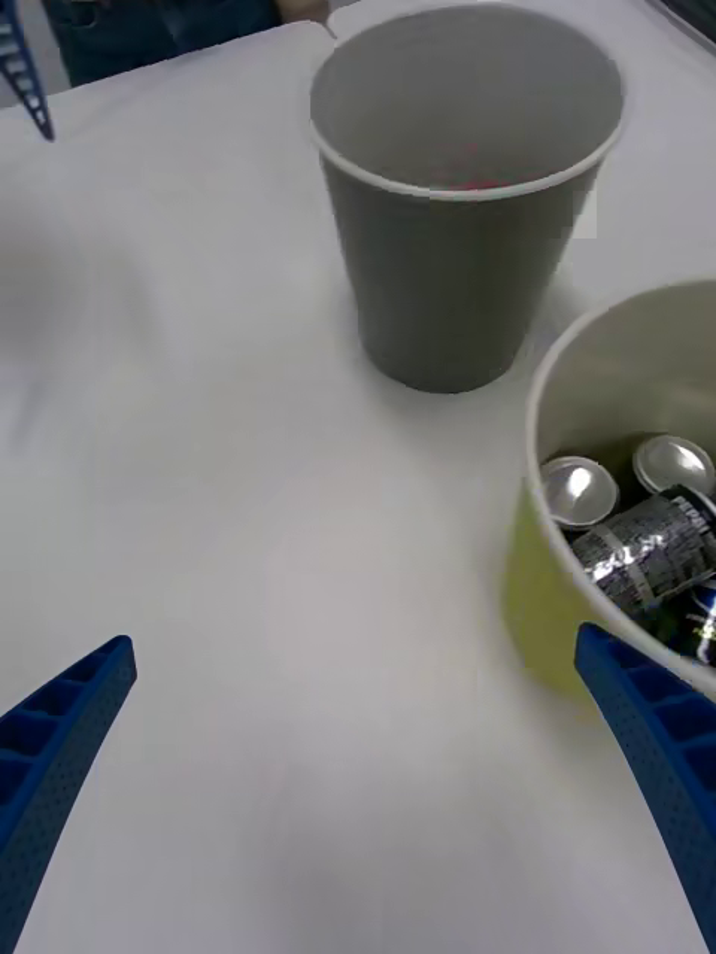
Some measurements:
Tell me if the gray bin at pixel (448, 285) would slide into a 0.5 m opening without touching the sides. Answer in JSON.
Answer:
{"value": true}
